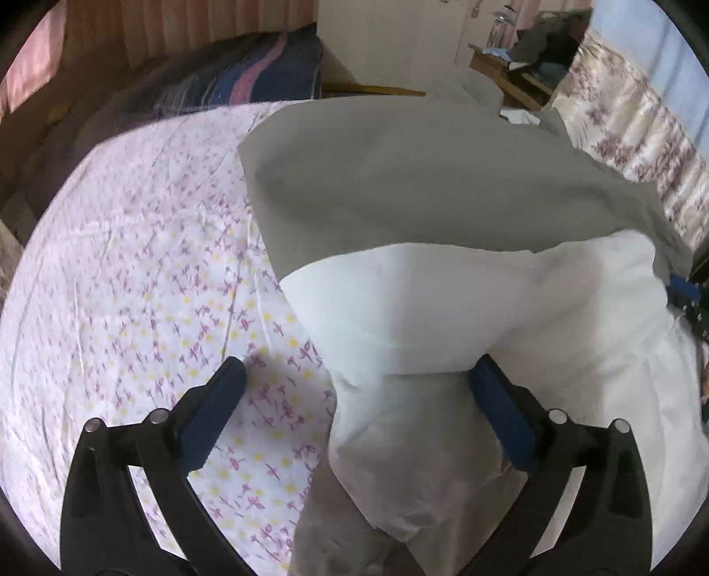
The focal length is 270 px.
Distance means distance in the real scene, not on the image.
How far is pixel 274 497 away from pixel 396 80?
2.556 meters

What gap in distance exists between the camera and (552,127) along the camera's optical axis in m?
0.223

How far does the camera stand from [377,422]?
9.3 cm

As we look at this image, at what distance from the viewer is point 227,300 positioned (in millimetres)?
125

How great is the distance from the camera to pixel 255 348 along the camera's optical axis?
0.115m

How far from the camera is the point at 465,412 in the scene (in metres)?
0.096

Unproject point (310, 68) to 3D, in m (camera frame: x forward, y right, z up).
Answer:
(0.881, -0.185, 0.905)

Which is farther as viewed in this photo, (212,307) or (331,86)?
(331,86)

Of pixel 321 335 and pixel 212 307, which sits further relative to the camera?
pixel 212 307

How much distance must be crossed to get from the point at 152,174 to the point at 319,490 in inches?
9.75

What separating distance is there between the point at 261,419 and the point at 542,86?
4.941 ft

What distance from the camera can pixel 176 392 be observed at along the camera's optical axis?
96mm

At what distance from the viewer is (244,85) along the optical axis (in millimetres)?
753

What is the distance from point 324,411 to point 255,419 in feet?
0.097

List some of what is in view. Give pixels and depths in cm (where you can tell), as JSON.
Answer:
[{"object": "wooden desk", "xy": [519, 75], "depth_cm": 92.8}, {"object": "dark striped blanket", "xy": [248, 84], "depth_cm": 75.7}, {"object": "floral sheet", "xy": [133, 266], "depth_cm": 12.5}, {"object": "grey cloth", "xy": [421, 186]}]

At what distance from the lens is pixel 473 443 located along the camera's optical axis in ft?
0.298

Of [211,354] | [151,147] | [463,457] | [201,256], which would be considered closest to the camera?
[463,457]

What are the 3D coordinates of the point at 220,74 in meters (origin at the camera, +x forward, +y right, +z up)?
(0.803, -0.572, 0.891)
